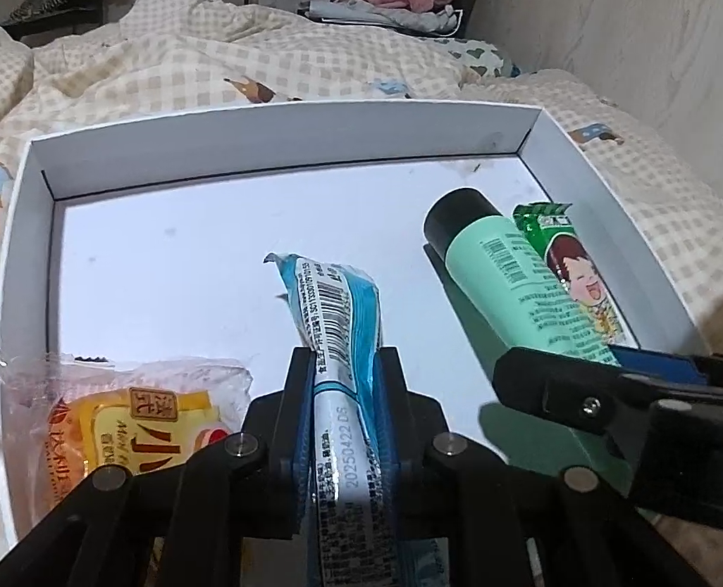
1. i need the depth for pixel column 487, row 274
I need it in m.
0.151
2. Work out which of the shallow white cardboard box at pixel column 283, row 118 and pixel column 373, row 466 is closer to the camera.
pixel column 373, row 466
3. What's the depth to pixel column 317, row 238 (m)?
0.183
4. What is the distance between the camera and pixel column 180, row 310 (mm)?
150
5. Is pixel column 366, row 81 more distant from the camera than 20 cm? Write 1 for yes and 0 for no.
1
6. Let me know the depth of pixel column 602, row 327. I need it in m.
0.183
